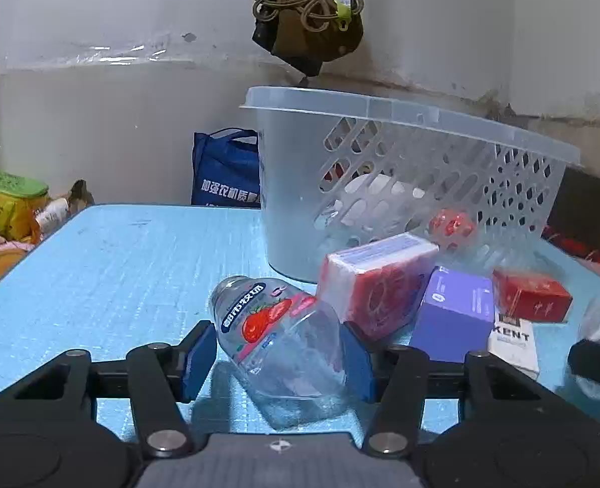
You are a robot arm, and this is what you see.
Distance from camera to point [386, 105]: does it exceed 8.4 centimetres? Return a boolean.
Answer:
True
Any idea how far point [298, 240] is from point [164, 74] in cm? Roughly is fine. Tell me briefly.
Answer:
~91 centimetres
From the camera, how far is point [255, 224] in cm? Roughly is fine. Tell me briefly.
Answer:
Around 38 centimetres.
